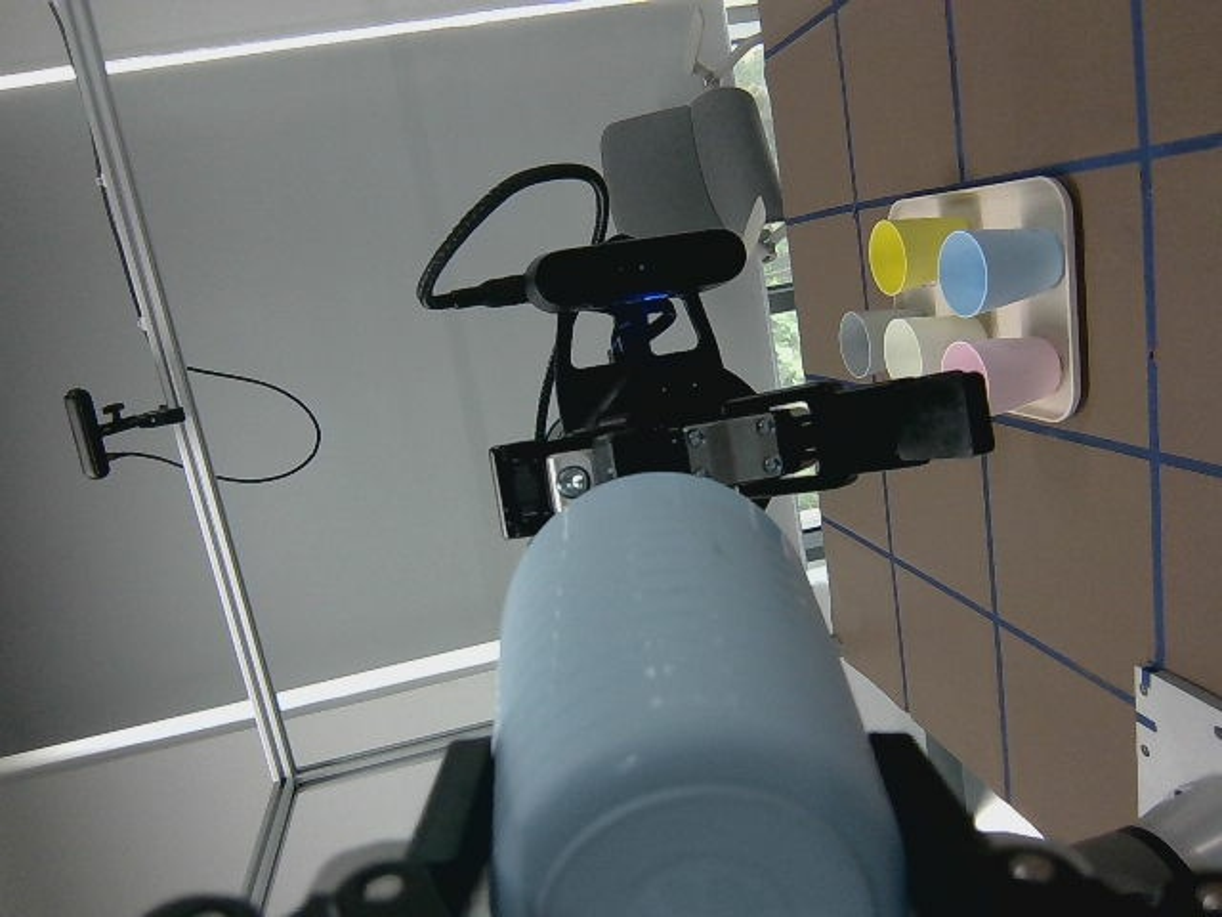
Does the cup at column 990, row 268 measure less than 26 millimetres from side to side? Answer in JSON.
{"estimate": false}
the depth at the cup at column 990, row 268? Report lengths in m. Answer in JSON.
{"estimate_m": 0.748}
